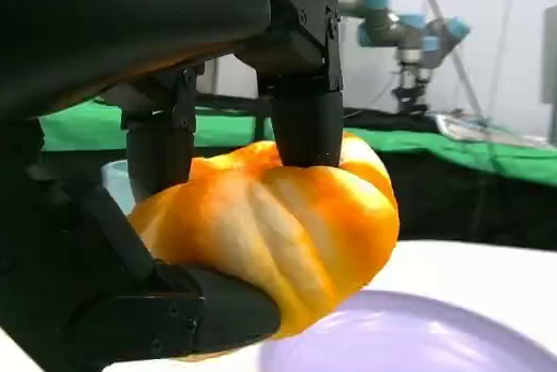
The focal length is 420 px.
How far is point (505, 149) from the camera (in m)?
0.870
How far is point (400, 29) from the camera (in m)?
1.195
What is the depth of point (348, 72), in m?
2.025
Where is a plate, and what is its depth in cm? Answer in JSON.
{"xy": [433, 359], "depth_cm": 29.4}
